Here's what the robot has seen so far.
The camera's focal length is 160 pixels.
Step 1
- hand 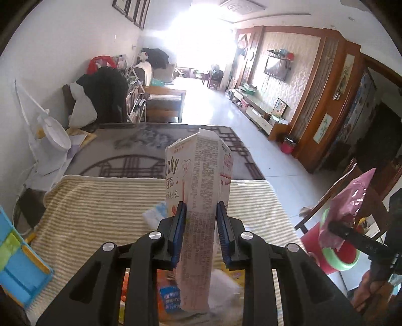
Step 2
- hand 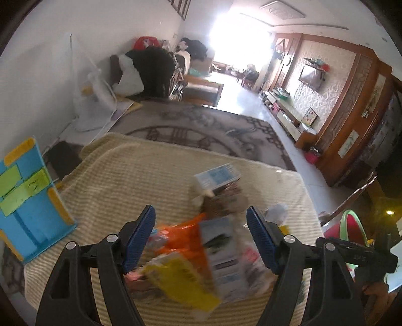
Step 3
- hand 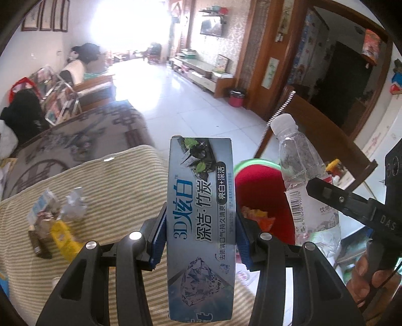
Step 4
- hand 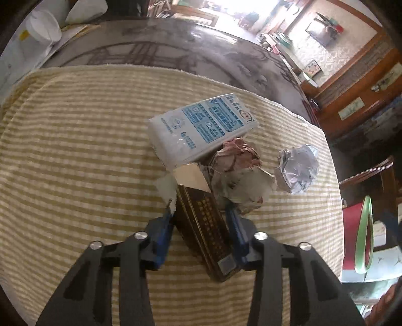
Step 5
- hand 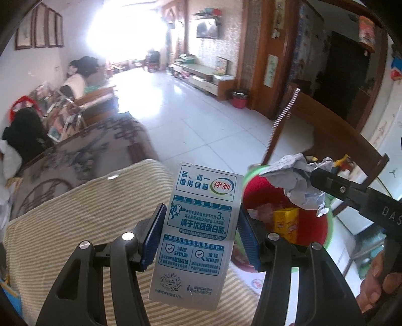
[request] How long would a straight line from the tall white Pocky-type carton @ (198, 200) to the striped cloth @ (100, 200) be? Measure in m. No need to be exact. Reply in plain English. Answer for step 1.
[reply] Somewhere around 0.3 m.
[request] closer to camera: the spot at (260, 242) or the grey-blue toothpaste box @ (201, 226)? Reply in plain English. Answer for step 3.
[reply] The closer one is the spot at (260, 242).
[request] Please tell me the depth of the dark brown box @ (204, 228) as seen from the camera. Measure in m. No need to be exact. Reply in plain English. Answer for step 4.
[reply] Its depth is about 0.1 m.
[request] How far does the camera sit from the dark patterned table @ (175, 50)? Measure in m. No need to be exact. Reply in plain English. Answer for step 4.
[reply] Around 0.2 m.
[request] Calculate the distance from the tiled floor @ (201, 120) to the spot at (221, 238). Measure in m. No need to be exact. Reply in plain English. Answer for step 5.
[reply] Close to 2.0 m.
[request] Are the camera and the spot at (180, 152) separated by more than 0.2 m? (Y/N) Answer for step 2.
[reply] Y
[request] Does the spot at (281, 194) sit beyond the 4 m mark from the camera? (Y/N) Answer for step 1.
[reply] N
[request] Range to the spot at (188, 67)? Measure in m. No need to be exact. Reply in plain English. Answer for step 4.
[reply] Looks like 0.2 m.
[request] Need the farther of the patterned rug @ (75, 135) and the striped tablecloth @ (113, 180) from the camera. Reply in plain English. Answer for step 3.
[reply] It would be the patterned rug.
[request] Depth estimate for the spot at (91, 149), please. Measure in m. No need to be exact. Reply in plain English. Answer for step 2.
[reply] Maybe 0.3 m.
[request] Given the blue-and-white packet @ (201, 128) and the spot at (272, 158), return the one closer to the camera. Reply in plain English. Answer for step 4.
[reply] I'd say the blue-and-white packet @ (201, 128).
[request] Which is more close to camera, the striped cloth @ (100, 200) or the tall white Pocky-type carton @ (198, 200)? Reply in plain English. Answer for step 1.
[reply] Going with the tall white Pocky-type carton.
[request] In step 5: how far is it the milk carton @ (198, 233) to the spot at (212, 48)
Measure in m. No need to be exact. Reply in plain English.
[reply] It's about 3.3 m.
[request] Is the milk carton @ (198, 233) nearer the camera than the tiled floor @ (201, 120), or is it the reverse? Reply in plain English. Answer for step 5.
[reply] The milk carton is in front.
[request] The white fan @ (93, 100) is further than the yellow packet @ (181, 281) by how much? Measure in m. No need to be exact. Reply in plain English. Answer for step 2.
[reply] Estimated 0.2 m.
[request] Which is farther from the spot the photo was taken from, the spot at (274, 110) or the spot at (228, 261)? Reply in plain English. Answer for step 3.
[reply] The spot at (274, 110) is the more distant one.
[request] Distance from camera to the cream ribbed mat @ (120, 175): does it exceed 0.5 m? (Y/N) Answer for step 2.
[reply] N
